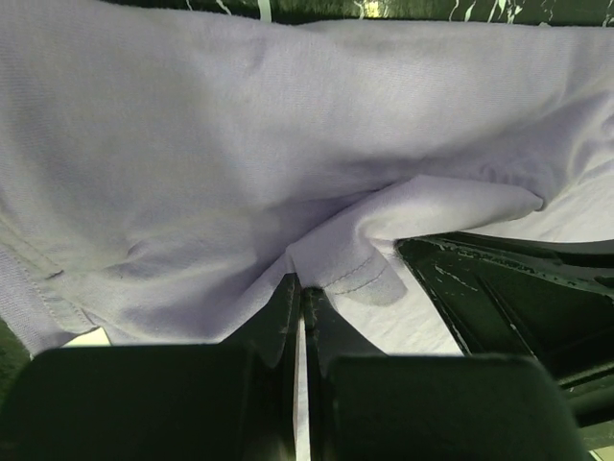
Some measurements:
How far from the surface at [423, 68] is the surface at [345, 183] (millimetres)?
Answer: 51 mm
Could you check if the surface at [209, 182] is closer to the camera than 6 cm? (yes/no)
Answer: No
